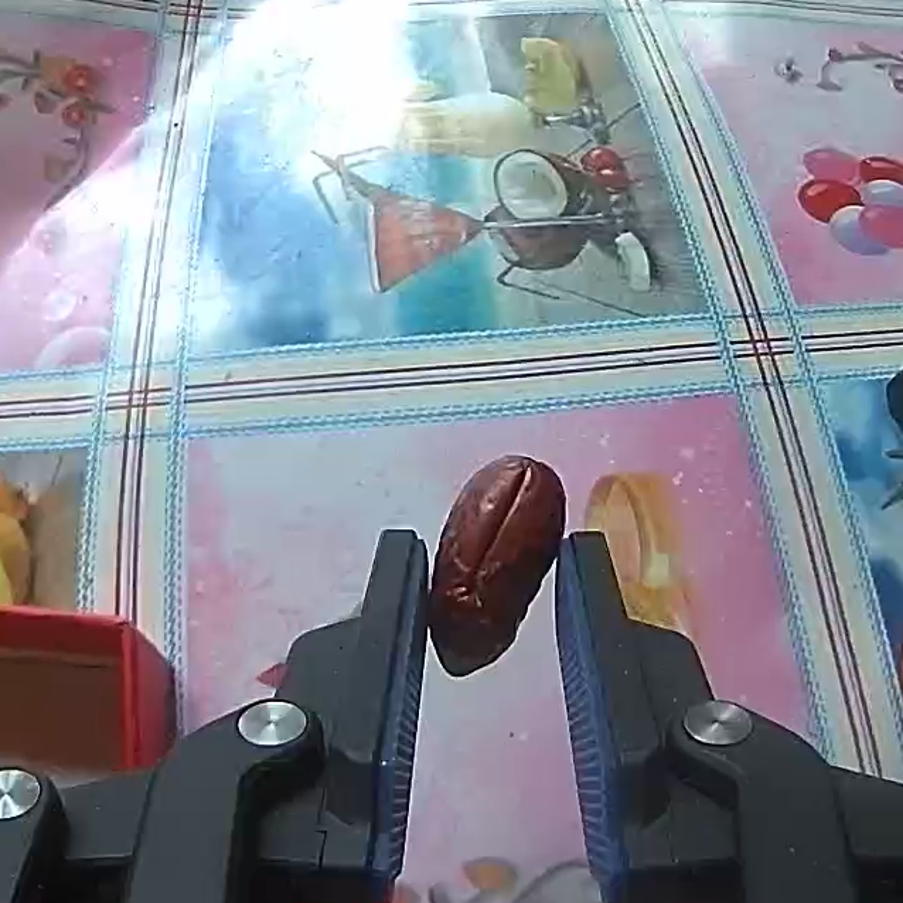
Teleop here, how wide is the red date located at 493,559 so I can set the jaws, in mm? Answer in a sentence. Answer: The estimated width of the red date located at 493,559 is 16 mm.
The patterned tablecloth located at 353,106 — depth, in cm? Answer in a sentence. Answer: The distance between the lens and the patterned tablecloth located at 353,106 is 24.6 cm.
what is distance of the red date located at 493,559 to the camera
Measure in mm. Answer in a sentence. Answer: The red date located at 493,559 is at a depth of 117 mm.
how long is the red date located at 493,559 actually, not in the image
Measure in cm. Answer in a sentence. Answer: In the real world, the longest dimension of the red date located at 493,559 is about 3.4 cm.
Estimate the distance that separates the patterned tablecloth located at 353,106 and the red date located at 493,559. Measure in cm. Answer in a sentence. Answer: The straight-line distance between the patterned tablecloth located at 353,106 and the red date located at 493,559 is 16.8 cm.
